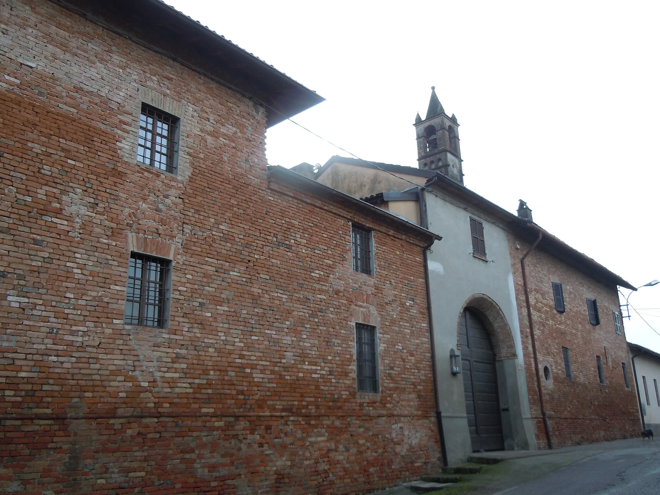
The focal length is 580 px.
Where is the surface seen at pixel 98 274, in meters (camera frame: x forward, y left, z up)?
(7.80, 3.12, -0.37)

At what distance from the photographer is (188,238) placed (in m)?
9.01

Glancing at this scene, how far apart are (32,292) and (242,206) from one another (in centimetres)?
383

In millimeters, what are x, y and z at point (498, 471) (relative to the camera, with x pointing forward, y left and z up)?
(11906, -3460, -4614)

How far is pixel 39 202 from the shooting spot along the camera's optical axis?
745cm

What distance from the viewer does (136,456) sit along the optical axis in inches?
297

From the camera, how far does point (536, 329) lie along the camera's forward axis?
18297 mm

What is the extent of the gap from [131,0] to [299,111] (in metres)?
3.89

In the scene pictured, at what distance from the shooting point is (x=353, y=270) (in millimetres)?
12148

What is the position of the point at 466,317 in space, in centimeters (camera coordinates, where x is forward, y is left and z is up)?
(1639, -387, -198)

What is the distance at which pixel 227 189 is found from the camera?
389 inches

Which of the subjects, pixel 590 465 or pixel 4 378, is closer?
pixel 4 378

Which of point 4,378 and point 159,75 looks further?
point 159,75

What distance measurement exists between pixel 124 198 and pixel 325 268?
4302 mm

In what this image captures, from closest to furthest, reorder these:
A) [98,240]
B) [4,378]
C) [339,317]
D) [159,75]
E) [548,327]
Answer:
1. [4,378]
2. [98,240]
3. [159,75]
4. [339,317]
5. [548,327]

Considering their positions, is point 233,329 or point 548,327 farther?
point 548,327

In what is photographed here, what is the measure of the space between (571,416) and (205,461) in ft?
46.5

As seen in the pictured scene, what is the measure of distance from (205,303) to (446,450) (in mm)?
7036

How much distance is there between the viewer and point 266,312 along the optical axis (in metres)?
9.85

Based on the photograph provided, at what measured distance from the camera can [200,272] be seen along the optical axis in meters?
9.01

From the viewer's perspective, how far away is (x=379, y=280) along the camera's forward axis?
41.9 feet

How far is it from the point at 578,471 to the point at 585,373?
1001 cm

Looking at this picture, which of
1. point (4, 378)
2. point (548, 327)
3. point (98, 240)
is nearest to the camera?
point (4, 378)
